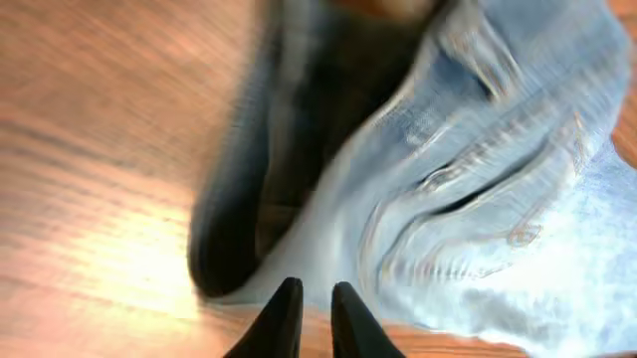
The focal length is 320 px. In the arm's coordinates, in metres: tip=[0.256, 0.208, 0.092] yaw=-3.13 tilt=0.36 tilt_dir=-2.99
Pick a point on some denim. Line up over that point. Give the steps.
Denim: pixel (423, 180)
Spot straight below the gripper: (254, 169)
Offset right in the image ≈ 0.119 m
Offset up in the image ≈ -0.023 m
Image right, in the arm's axes = (cos(yaw), sin(yaw)) = (cos(-3.13), sin(-3.13)) = (-1.000, -0.012)
Image up, in the arm's axes = (-sin(yaw), cos(yaw)) = (0.012, -1.000)
Move = offset right · image right + offset up · image up = 0.119 · (-1.000, -0.012) + (-0.023) · (0.012, -1.000) = (-0.119, 0.022) m
Target = tip + move = (0.256, 0.208) + (-0.119, 0.022) = (0.137, 0.230) m
Distance to move = √((-0.119)² + 0.022²) = 0.121 m
Already lined up (within 0.02 m)? 0.121 ≥ 0.02, so no
